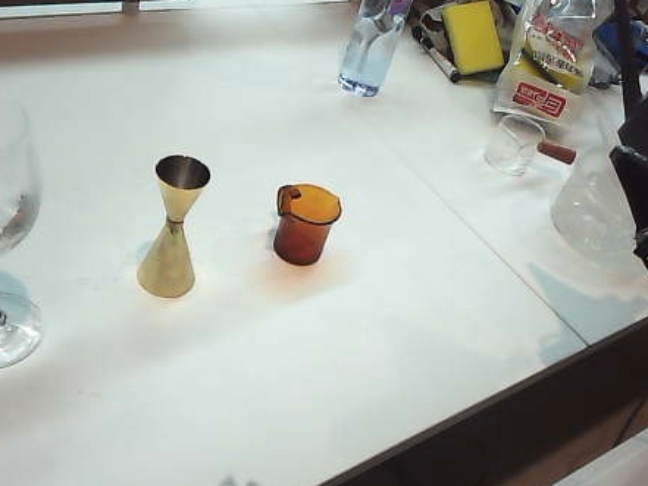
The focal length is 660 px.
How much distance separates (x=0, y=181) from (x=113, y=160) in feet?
1.012

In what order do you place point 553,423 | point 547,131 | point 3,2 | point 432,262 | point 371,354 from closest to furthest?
point 371,354, point 432,262, point 3,2, point 547,131, point 553,423

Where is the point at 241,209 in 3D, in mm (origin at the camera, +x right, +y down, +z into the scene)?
(-87, -36, 703)

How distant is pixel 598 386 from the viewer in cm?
157.4

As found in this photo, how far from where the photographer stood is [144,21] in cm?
92.8

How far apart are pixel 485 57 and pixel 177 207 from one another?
0.663m

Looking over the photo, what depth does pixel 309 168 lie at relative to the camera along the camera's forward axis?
78.5 cm

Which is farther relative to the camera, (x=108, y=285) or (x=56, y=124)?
(x=56, y=124)

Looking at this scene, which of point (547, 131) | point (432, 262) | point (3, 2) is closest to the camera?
point (432, 262)

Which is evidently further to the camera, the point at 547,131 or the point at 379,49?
the point at 547,131

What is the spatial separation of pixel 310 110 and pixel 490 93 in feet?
1.061

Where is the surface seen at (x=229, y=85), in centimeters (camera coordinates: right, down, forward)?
(-12.2, -20.5, 86.7)

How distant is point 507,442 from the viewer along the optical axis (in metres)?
1.392

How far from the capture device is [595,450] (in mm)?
1437

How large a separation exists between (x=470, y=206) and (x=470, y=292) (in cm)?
15.1

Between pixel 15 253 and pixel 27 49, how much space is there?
34.6 centimetres

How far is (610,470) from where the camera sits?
0.595 meters

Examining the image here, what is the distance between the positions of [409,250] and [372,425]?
0.754ft

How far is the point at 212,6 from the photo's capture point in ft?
3.315

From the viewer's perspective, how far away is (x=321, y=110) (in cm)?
88.3

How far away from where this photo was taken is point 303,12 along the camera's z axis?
3.532 feet

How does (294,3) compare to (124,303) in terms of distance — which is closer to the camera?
(124,303)

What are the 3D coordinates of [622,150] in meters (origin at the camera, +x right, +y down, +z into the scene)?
(0.254, -0.079, 0.581)
